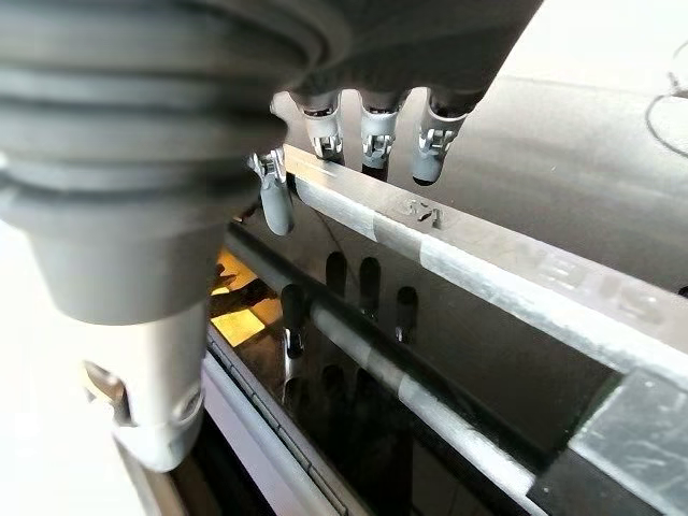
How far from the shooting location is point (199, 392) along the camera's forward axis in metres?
0.079

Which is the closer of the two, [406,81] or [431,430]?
[406,81]

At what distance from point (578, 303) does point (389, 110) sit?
0.300 ft

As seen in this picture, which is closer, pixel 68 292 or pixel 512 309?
pixel 68 292

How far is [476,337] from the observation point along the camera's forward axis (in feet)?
0.412

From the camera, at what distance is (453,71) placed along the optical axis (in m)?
0.075

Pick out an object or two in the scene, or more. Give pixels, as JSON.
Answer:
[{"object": "dishwasher handle", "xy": [473, 264]}]

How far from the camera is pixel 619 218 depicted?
6.41 inches

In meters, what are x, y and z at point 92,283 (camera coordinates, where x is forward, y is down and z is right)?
(0.048, 0.001, -0.033)

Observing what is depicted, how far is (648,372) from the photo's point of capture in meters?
0.066

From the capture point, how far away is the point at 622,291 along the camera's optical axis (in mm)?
73

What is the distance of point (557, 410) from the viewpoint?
0.343ft

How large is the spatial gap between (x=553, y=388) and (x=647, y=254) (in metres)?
0.090

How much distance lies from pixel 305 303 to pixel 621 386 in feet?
0.367

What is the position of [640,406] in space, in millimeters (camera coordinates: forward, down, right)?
(69, 26, 63)

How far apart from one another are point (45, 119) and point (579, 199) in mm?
212

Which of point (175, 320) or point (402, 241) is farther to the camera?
point (402, 241)

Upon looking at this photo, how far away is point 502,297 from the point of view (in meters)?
0.081
